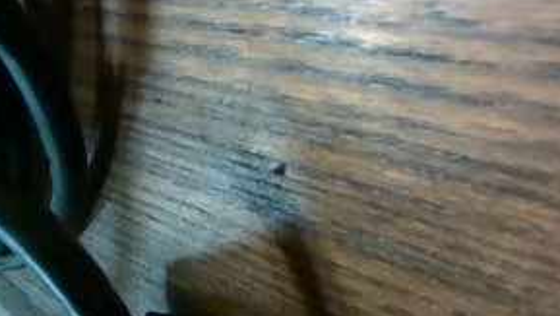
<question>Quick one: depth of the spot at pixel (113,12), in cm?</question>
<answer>7.5cm</answer>
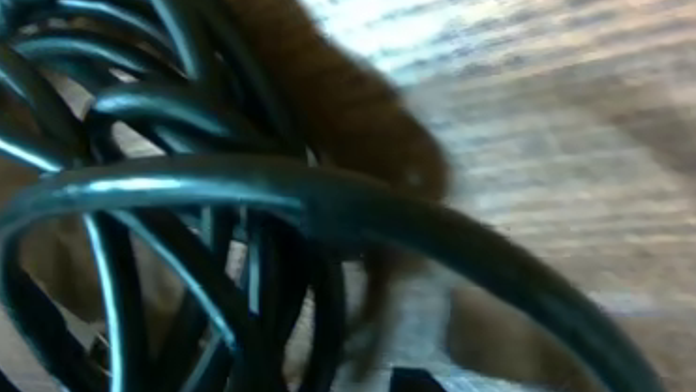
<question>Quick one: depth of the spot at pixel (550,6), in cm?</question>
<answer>8.1cm</answer>
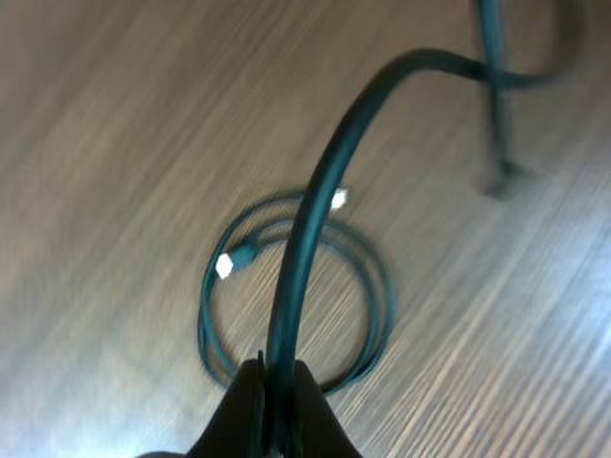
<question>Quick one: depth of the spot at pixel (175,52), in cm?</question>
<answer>35.3cm</answer>
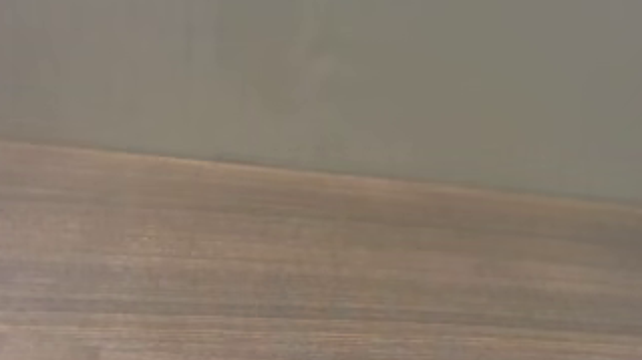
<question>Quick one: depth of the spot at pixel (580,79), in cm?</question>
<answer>60.6cm</answer>
